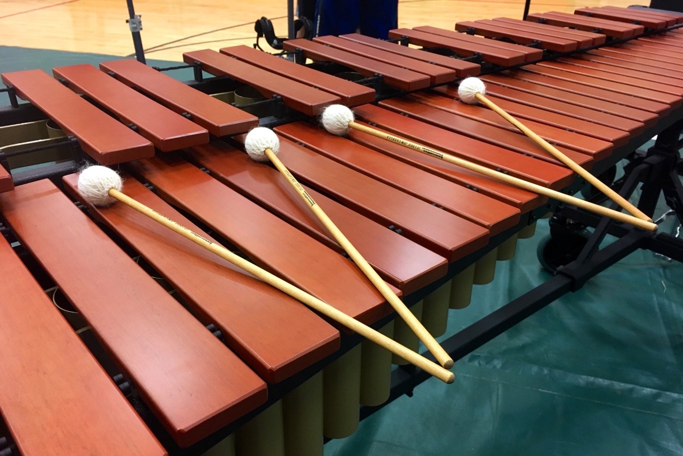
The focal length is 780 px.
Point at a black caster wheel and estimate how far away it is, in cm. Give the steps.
Position in the image: (561, 249)
Edges: (539, 261), (589, 234)
Apparent size = √((589 - 539)² + (261 - 234)²) = 57 px
Real size ≈ 11.7 cm
Distance from the camera = focal length · real size / apparent size = 780 · 11.7 / 57 = 160.1 cm
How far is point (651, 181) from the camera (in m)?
1.450
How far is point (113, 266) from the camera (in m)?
0.713
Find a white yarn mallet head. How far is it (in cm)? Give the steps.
Position in the image: (98, 185)
Edges: (78, 179), (120, 190)
Apparent size = √((120 - 78)² + (190 - 179)²) = 43 px
Real size ≈ 4.3 cm
Distance from the camera = focal length · real size / apparent size = 780 · 4.3 / 43 = 78.0 cm
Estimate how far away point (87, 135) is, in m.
0.869
